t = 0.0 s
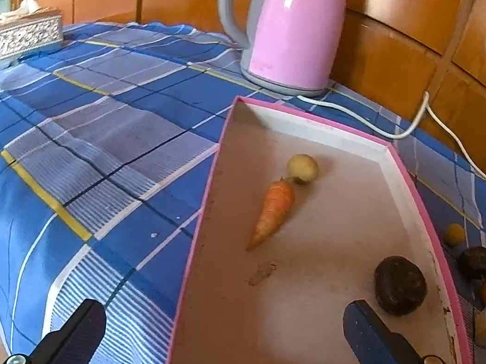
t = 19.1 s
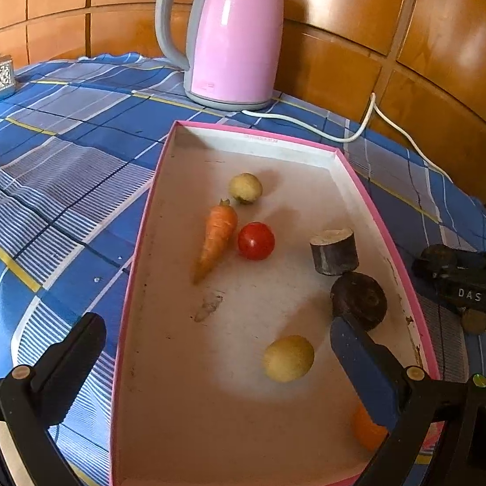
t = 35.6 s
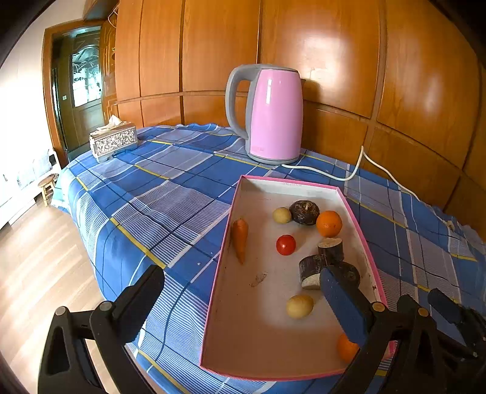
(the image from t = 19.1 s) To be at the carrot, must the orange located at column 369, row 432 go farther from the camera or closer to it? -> Farther.
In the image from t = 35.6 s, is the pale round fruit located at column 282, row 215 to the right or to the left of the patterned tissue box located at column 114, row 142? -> Right.
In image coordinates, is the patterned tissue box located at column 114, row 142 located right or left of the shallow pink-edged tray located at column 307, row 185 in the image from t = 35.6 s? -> Left.
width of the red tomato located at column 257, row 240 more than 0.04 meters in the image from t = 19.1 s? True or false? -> False.
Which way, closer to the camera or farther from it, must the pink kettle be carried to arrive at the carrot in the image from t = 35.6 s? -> Closer.
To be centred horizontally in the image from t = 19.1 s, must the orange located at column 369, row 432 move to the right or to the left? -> Left.
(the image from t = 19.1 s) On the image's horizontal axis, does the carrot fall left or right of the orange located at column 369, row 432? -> Left.
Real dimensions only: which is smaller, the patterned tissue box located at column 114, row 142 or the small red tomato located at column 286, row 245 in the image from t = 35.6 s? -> The small red tomato.
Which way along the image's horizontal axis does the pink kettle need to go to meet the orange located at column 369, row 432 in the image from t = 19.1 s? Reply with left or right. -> Right.
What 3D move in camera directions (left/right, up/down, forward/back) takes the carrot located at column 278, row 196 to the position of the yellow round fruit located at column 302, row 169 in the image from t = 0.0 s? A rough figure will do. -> Right by 0.03 meters; up by 0.03 meters; forward by 0.03 meters.
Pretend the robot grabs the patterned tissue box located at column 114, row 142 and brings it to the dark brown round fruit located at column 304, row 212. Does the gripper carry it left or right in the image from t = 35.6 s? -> Right.
